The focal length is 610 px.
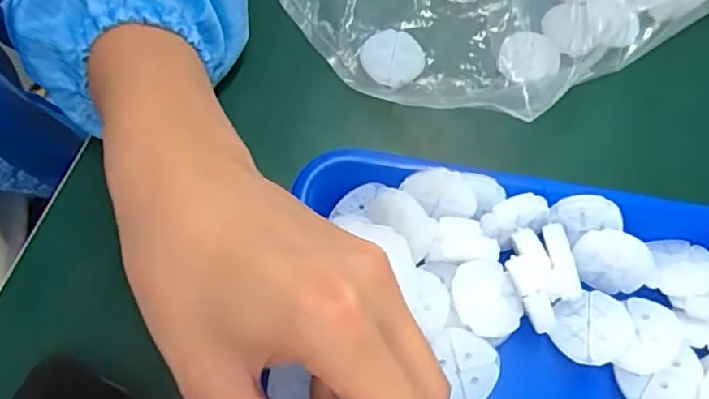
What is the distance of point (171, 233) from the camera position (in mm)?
211

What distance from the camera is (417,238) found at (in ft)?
0.932

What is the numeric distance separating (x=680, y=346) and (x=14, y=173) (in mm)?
358

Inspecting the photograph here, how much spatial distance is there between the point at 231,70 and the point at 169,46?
0.261ft

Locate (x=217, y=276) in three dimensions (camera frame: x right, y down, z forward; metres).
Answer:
(-0.044, 0.025, 0.197)

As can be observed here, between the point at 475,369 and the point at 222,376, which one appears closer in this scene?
the point at 222,376

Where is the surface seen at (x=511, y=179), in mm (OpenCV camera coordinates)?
(78, -10, 304)

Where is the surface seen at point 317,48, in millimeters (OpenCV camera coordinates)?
(-23, -92, 369)

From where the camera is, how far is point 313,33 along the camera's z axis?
0.371 meters

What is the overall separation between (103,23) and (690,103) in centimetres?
33.9

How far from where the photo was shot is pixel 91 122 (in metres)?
0.315

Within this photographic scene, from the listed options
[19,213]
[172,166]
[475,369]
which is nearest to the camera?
[172,166]

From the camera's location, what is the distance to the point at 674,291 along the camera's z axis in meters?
0.292

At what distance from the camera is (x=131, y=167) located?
0.756ft

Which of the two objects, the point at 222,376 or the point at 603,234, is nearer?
the point at 222,376

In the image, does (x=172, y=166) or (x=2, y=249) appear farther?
(x=2, y=249)

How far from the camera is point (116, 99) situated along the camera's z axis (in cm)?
24.5

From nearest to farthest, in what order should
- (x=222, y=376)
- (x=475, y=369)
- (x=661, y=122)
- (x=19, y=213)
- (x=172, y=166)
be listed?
(x=222, y=376) → (x=172, y=166) → (x=475, y=369) → (x=661, y=122) → (x=19, y=213)

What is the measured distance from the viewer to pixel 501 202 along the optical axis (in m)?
0.293

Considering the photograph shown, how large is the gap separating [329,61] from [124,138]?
159 millimetres

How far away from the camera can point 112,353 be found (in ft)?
1.000

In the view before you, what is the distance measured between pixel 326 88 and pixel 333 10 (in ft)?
0.184

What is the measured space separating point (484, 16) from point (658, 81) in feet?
0.368
